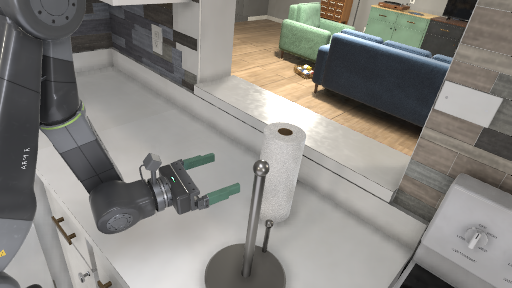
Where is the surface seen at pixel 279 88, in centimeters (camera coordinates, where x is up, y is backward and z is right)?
(70.8, -425.3, 30.0)

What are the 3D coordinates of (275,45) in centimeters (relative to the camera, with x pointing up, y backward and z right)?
(176.3, -596.6, 34.9)

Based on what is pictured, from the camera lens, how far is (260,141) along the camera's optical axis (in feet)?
3.95

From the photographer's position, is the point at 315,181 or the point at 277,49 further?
the point at 277,49

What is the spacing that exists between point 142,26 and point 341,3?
5502mm

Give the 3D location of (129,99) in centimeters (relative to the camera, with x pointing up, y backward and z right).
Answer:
(20.2, -151.0, -57.3)

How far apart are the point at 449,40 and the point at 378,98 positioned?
7.842 feet

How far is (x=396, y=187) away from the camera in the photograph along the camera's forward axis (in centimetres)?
91.6

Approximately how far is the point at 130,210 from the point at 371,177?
0.65m

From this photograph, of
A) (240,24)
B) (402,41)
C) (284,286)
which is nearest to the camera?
(284,286)

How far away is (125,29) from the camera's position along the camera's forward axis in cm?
164.7

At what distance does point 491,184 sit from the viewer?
0.75 m

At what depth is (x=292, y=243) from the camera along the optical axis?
893mm

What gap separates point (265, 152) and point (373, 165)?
0.36m

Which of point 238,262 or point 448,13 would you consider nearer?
point 238,262

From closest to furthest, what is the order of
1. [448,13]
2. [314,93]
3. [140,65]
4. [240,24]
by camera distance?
[140,65]
[314,93]
[448,13]
[240,24]

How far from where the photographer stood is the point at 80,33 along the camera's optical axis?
1.65 m

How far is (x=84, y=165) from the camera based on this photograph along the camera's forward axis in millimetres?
579

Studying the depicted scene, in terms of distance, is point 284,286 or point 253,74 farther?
point 253,74

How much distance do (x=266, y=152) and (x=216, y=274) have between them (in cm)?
31.3

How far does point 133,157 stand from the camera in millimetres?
1142

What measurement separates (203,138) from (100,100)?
54.1 cm

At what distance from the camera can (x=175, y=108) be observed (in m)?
1.48
